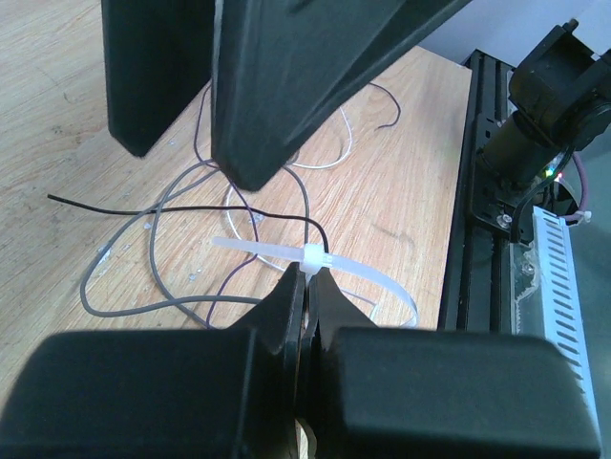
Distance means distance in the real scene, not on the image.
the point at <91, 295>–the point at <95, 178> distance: 10 cm
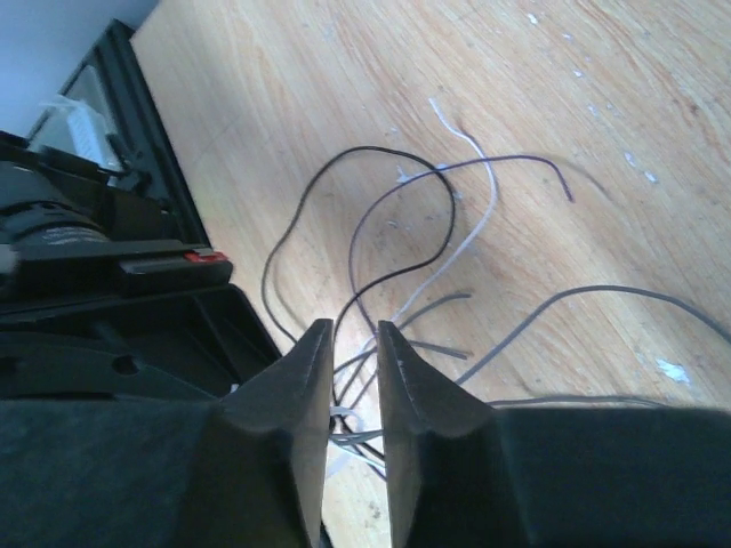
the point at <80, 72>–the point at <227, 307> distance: 56 cm
